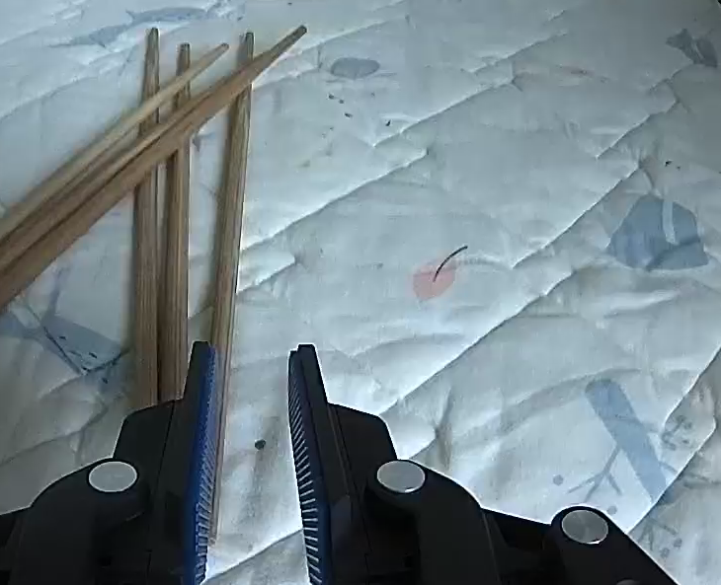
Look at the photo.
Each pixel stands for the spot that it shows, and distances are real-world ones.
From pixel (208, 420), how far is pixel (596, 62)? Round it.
Best guess: 29 cm.

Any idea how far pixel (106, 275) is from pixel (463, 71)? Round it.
roughly 19 cm

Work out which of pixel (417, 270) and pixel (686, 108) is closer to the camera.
Pixel (417, 270).

